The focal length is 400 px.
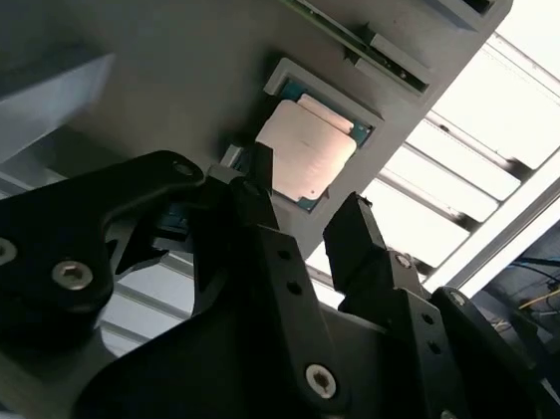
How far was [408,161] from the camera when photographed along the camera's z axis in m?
0.213

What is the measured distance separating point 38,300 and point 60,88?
0.121 m

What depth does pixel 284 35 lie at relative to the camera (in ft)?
0.576

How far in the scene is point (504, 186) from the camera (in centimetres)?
21.9

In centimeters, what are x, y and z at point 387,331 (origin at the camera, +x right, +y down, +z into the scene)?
(2.5, 2.9, 9.3)

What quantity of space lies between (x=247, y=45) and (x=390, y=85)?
6.6 centimetres

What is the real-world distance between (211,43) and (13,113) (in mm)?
88

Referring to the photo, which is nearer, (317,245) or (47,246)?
(47,246)

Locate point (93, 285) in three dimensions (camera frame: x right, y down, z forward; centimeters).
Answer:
(-3.1, 1.3, 6.5)

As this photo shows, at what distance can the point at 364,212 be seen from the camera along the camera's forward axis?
5.57 inches

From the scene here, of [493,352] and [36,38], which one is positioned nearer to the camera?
[493,352]

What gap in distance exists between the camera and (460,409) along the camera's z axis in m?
0.071

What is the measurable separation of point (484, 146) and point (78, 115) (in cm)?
21.1

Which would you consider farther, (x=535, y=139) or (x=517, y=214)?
(x=517, y=214)

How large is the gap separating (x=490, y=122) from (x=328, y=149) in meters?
0.088

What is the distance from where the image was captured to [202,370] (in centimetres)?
6.4

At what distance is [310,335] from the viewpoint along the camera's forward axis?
0.070 m

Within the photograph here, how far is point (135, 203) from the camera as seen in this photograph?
0.090m

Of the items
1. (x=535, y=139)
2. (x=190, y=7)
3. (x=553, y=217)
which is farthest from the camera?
(x=553, y=217)

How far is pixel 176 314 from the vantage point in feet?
0.905

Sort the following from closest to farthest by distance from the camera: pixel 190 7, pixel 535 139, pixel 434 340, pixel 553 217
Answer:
pixel 434 340, pixel 190 7, pixel 535 139, pixel 553 217

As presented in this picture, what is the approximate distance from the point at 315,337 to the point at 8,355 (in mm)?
48

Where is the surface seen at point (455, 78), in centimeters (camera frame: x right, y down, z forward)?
(8.2, -6.1, 18.3)
